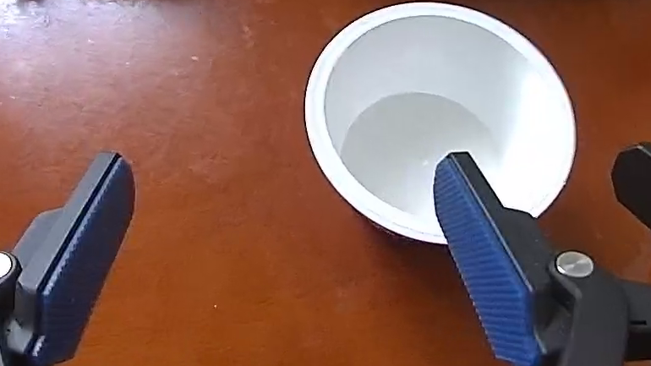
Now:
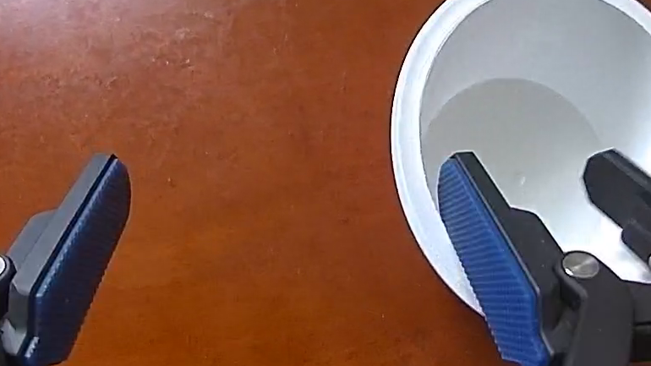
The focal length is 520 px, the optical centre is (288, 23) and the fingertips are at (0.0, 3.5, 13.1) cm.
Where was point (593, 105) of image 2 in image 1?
[485, 107]
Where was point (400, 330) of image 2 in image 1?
[341, 279]
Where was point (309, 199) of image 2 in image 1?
[271, 183]
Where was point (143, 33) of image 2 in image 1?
[145, 71]
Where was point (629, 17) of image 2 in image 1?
[499, 37]
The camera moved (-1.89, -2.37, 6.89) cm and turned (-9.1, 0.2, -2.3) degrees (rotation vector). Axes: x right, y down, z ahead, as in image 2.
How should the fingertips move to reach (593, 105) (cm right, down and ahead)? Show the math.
Match in image 1: (485, 107)
Lens distortion: too large to triangulate
Depth ≈ 16.5 cm
Right of the camera ≈ 11.1 cm
Down from the camera ≈ 3.0 cm
From the fingertips = (right, down, depth) - fingertips = (11.1, 3.0, 16.5) - (0.0, 3.5, 13.1) = (11.1, -0.5, 3.4) cm
Is that point where the fingertips would close? no
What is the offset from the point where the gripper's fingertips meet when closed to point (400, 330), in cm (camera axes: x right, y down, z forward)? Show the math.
Match in image 1: (341, 279)
Lens distortion: too large to triangulate
Depth ≈ 14.1 cm
Right of the camera ≈ 3.5 cm
Down from the camera ≈ 9.7 cm
From the fingertips = (right, down, depth) - fingertips = (3.5, 9.7, 14.1) - (0.0, 3.5, 13.1) = (3.5, 6.2, 1.0) cm
Is that point where the fingertips would close? no
